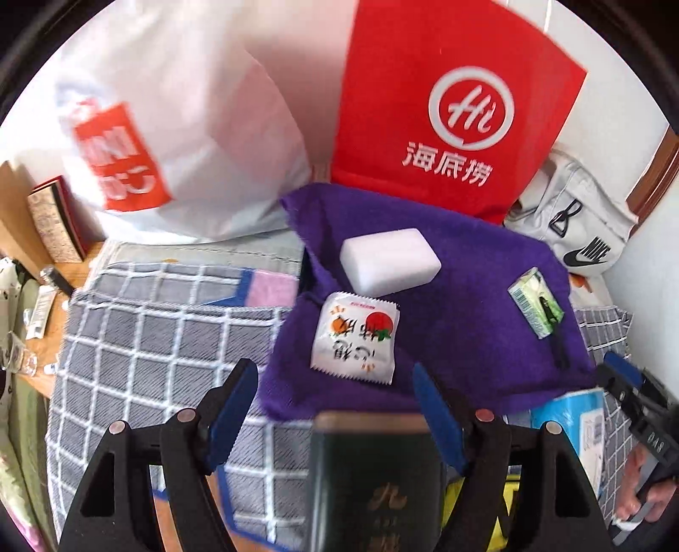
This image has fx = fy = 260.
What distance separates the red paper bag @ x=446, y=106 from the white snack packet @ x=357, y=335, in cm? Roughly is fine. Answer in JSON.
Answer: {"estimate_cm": 21}
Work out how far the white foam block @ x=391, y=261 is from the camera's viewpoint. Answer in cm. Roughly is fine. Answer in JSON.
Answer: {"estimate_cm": 21}
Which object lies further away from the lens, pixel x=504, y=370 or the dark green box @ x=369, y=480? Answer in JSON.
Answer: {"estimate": "pixel x=504, y=370"}
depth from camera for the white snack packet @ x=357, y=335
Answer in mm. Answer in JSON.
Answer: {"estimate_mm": 189}
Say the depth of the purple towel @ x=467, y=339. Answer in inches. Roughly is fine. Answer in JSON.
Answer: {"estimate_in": 9}
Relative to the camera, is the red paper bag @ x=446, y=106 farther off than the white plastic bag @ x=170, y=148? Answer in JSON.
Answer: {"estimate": true}
